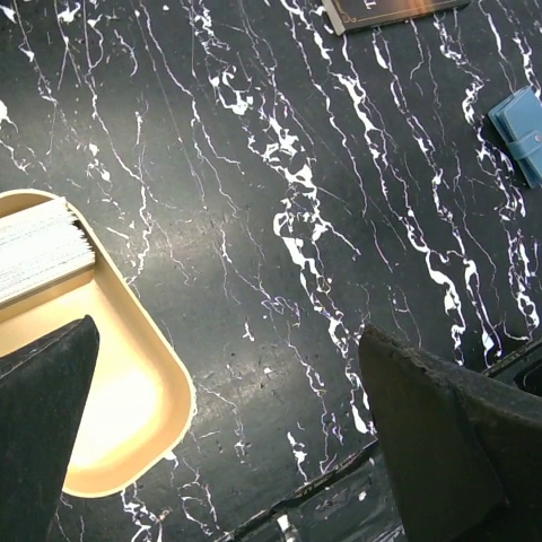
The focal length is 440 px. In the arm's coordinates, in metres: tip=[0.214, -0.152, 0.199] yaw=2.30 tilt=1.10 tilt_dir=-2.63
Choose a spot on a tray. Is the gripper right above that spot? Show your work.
Tray: at (140, 403)
Where the gripper would land: (129, 343)
Offset right in the image ~ 0.009 m
Offset up in the image ~ -0.042 m
Image right, in the arm's axes = (cos(yaw), sin(yaw)) = (cos(2.30), sin(2.30)) = (-0.666, 0.746)
Image up, in the arm's axes = (-sin(yaw), cos(yaw)) = (-0.746, -0.666)
Move = offset right * image right + offset up * image up = 0.009 * (-0.666, 0.746) + (-0.042) * (-0.746, -0.666) = (0.025, 0.035) m
Goal = tip + move = (0.214, -0.152) + (0.025, 0.035) = (0.239, -0.117) m
Distance to move = sqrt(0.025**2 + 0.035**2) = 0.043 m
Lined up (within 0.02 m)? 0.043 >= 0.02, so no
